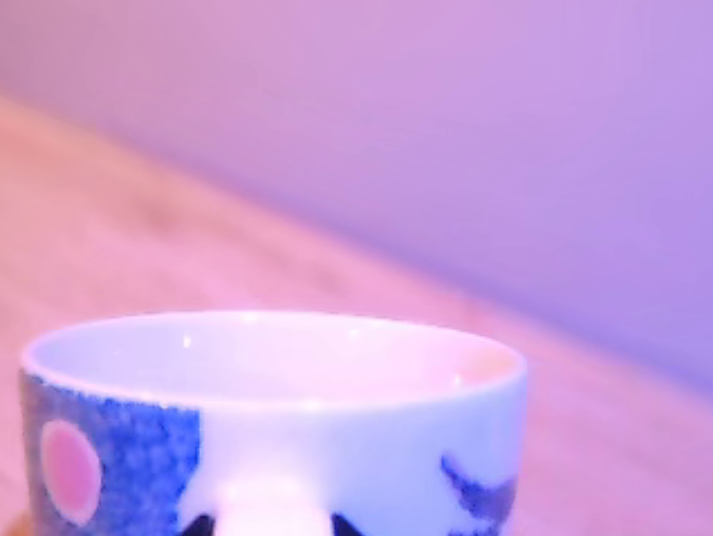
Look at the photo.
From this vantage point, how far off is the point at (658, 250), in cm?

approximately 45.7 cm

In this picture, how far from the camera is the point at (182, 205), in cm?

approximately 42.5 cm

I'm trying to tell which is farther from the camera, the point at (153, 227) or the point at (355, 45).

the point at (355, 45)

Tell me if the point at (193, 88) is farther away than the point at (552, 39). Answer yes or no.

yes

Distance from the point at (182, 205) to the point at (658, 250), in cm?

approximately 20.5 cm

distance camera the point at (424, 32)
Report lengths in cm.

approximately 45.3 cm

